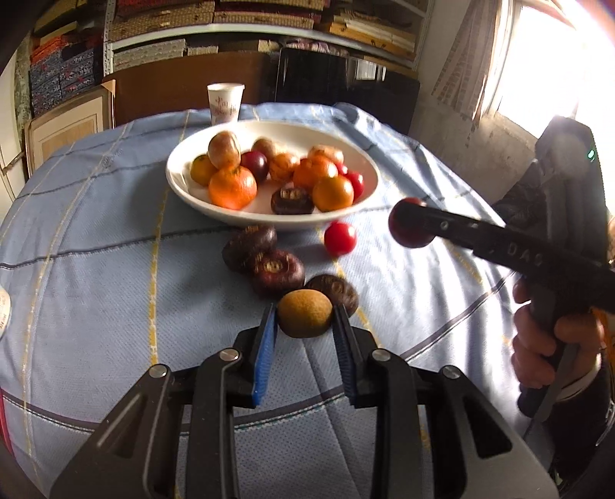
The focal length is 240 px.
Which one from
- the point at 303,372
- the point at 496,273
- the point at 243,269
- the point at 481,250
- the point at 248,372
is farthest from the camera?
the point at 496,273

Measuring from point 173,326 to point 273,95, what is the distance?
4.105ft

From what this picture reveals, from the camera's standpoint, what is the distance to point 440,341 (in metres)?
0.166

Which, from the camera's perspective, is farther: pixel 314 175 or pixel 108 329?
pixel 314 175

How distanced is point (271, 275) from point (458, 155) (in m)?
1.592

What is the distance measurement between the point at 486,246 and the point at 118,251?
0.274m

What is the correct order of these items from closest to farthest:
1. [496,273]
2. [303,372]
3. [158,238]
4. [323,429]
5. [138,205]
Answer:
[323,429] → [303,372] → [158,238] → [138,205] → [496,273]

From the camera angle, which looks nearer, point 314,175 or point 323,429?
point 323,429

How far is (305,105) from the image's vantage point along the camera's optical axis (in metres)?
0.547

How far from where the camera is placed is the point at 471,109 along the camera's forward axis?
90.7cm

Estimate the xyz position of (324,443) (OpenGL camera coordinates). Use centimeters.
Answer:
(1.2, -11.5, -10.8)

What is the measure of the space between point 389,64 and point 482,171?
2.933 ft

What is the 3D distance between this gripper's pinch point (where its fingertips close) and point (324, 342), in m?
0.041

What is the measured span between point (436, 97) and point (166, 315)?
174.2cm

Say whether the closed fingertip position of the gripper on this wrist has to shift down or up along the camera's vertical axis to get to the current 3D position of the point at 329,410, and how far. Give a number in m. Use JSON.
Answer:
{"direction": "down", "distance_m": 0.064}

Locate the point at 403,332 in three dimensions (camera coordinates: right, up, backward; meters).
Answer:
(0.080, -0.064, -0.172)

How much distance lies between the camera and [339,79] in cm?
103.0

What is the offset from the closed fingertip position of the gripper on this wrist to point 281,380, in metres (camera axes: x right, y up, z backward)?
(-0.014, -0.046, -0.004)

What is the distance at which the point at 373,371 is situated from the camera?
0.071m

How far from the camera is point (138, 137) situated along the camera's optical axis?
34.4 cm

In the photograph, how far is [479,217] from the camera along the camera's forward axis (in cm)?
31.9

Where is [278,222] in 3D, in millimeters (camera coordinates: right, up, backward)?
(-20, 24, -181)

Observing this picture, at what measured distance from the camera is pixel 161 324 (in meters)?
0.142

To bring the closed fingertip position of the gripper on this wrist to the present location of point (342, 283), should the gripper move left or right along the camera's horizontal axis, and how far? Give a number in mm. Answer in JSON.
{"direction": "right", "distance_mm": 28}

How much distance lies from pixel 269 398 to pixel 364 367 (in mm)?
84

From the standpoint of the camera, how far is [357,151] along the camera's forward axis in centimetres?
31.3

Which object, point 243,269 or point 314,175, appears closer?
point 243,269
